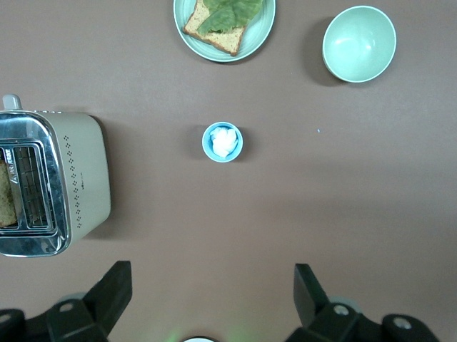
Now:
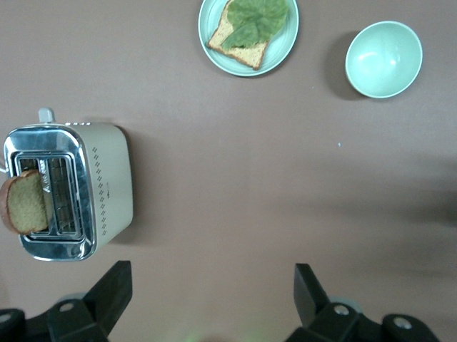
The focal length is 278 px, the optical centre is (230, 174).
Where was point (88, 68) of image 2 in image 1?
[58, 55]
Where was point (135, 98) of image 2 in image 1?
[109, 86]
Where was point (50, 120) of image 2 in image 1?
[16, 107]
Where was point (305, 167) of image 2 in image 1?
[285, 154]
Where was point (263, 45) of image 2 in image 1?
[241, 30]
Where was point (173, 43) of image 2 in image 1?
[147, 28]
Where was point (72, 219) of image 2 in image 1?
[43, 212]
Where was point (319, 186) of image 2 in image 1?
[300, 172]
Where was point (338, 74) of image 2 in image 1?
[315, 59]
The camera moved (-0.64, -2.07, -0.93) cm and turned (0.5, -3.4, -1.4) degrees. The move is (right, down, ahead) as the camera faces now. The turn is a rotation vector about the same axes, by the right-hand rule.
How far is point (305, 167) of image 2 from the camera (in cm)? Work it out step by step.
Match in image 1: (285, 154)
Lens distortion: small
Corrected for the turn = (285, 154) rotated by (-0.5, 3.4, 1.4) degrees = (303, 158)
Parallax in y = 158 - 167 = -9 px, too small to triangulate
Depth by eye ≈ 60.7 cm
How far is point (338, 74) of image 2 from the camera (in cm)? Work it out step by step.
Match in image 1: (315, 59)
Lens distortion: small
Corrected for the turn = (315, 59) rotated by (-0.5, 3.4, 1.4) degrees = (336, 62)
Parallax in y = 62 - 74 = -12 px
Pixels from centre = 62 - 174 = -112 px
Depth = (focal length * move down - pixels from centre * move ahead) / parallax = (278 * (-2.07) - (-112) * (-0.93)) / (-12) = (-575.46 - 104.16) / (-12) = -679.62 / (-12) = 56.6 cm
